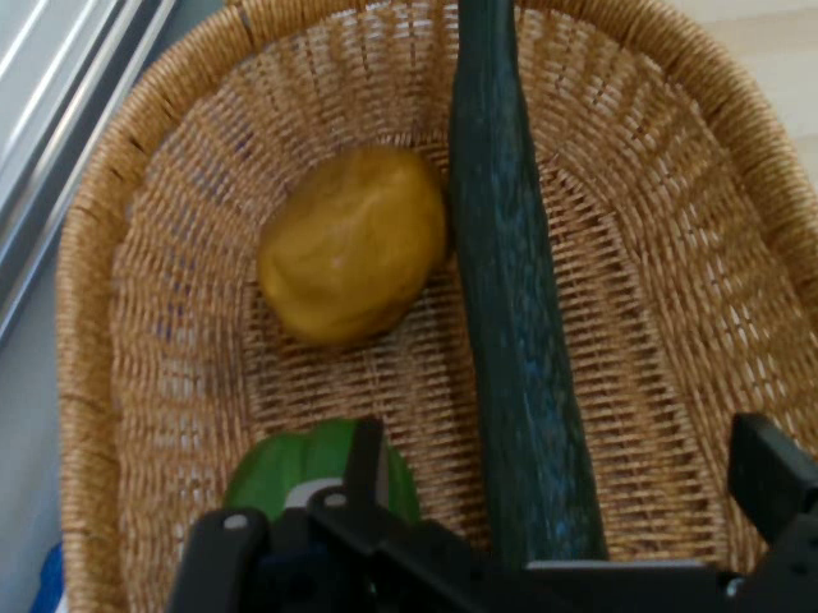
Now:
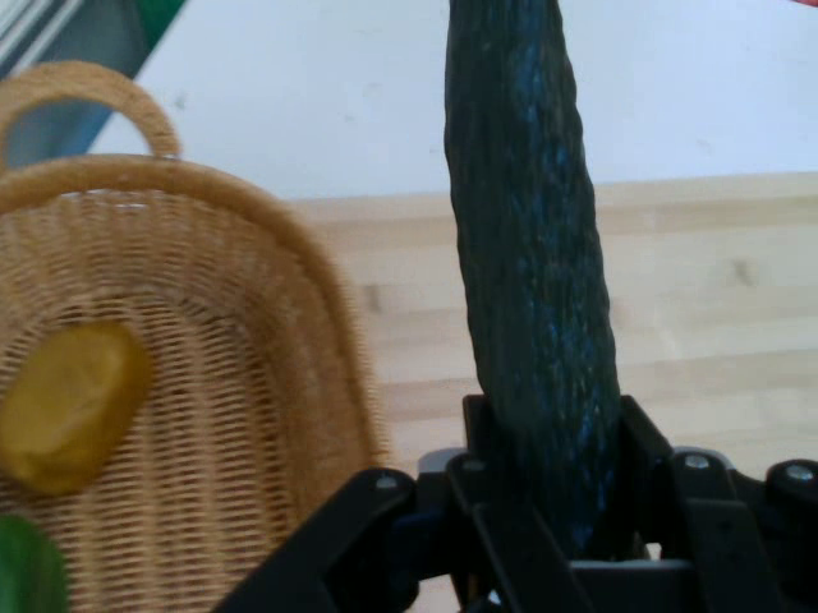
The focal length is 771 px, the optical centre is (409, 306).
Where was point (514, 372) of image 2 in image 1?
moved
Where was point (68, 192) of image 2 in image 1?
[338, 10]
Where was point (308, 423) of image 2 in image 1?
[679, 292]
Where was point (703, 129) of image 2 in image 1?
out of view
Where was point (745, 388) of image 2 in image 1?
out of view
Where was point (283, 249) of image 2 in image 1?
[632, 56]
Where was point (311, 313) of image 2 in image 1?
[675, 143]
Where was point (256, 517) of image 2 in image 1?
[623, 416]
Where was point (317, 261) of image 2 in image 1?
[698, 62]
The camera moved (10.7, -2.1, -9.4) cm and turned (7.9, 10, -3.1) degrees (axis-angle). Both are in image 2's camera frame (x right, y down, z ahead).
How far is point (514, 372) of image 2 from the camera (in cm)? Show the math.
Match in image 1: it moved, so can't triangulate
Depth ≈ 15.4 cm
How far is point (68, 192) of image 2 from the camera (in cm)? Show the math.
Match in image 1: (338, 10)
Lens distortion: small
With the camera's turn undone = (338, 10) rotated by (-7.9, -10, 3.1) degrees = (218, 113)
Disparity in x = 218 − 68 = 150 px
Pixels from centre = 218 − 409 = -191 px
Depth = (focal length × move right − pixels from centre × move ahead) ÷ disparity = (771 × 10.7 − (-191) × (-9.4)) ÷ 150 = (8249.7 − 1795.4) ÷ 150 = 6454.3 ÷ 150 = 43.0 cm
